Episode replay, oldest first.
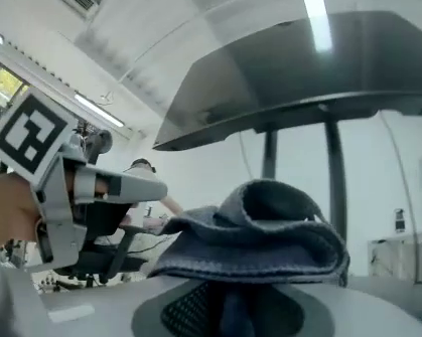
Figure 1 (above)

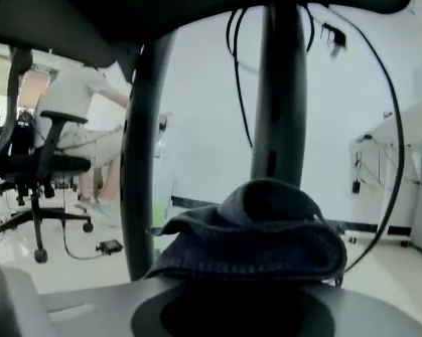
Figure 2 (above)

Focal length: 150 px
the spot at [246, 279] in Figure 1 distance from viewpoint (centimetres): 6.4
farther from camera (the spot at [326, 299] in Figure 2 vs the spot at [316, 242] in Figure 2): spot at [316, 242] in Figure 2
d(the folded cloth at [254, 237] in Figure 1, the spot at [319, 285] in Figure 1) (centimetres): 4.5
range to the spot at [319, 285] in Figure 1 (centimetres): 5.1
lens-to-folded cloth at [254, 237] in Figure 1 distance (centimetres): 8.2
